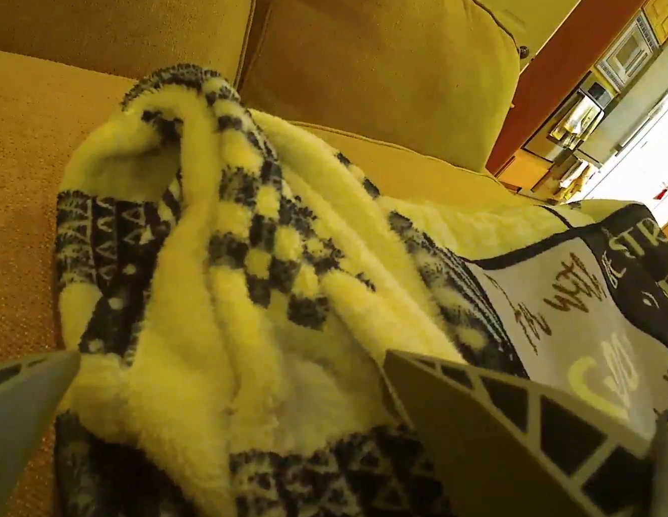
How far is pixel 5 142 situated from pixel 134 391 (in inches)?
6.35

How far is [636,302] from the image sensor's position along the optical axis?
46.4 cm

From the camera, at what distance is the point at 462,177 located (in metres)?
0.773

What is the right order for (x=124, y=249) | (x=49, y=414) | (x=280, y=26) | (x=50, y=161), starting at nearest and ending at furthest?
(x=49, y=414), (x=124, y=249), (x=50, y=161), (x=280, y=26)

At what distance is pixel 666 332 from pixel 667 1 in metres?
3.910

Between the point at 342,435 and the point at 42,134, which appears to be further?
the point at 42,134

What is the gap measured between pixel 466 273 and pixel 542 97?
3660 mm

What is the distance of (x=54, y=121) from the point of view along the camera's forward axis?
244mm

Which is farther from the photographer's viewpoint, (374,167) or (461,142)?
(461,142)

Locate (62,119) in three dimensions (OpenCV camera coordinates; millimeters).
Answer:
(-153, -80, 250)

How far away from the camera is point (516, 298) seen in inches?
12.98

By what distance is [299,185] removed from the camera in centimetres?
18.8

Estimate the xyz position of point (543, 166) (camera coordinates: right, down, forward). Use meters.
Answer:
(1.684, -0.714, 4.053)

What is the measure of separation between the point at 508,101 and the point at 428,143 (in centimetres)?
26.6

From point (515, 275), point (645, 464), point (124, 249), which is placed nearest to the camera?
point (645, 464)

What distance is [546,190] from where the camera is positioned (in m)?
4.477

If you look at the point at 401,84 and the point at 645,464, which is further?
the point at 401,84

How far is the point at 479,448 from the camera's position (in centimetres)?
8.9

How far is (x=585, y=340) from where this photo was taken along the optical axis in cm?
32.6

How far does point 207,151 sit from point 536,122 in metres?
3.748

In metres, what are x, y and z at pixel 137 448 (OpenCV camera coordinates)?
(-0.050, 0.051, 0.122)

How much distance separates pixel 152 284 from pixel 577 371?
25.3 centimetres

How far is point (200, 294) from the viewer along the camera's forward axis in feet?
0.459
